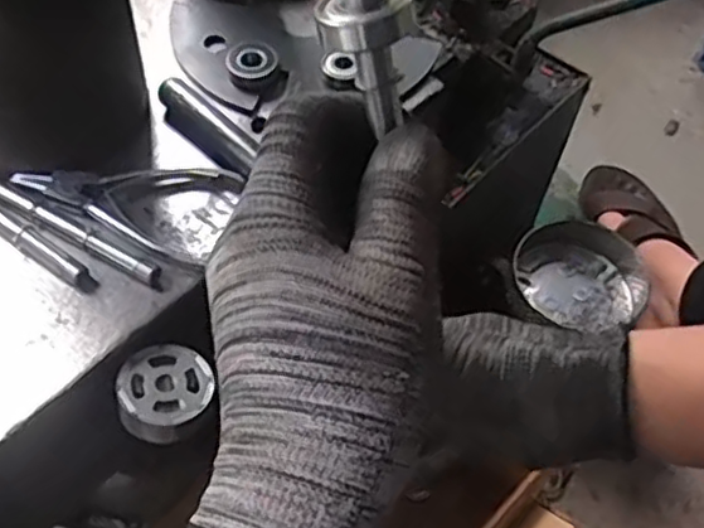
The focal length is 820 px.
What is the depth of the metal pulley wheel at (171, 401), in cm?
45.3
